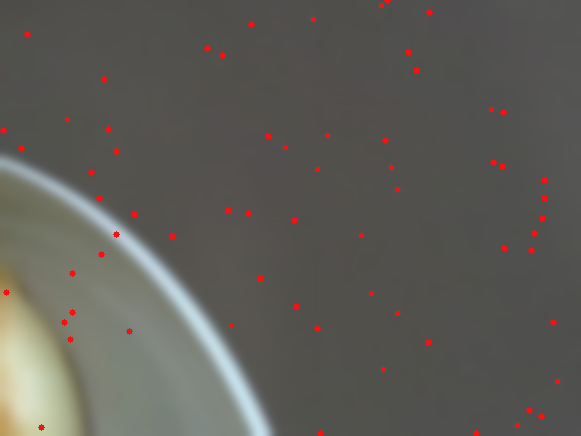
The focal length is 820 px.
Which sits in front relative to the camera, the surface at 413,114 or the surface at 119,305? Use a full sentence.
Comparing how far the surface at 413,114 and the surface at 119,305 are from the camera, the nearer is the surface at 119,305.
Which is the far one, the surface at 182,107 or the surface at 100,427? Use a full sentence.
Given the surface at 182,107 and the surface at 100,427, the farther one from the lens is the surface at 182,107.
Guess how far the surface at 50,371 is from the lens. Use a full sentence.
The distance between the lens and the surface at 50,371 is 0.173 m.
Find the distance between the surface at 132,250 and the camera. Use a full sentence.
The distance from the camera to the surface at 132,250 is 0.168 m.
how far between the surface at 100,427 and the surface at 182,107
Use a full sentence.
The surface at 100,427 and the surface at 182,107 sit about 0.184 m from each other.
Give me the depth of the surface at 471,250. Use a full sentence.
Relative to the camera, the surface at 471,250 sits at a depth of 0.315 m.
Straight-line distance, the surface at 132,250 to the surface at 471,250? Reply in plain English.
Straight-line distance, the surface at 132,250 to the surface at 471,250: 0.179 m.
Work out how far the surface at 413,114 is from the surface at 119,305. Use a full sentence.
The real-world distance between the surface at 413,114 and the surface at 119,305 is approximately 0.175 m.
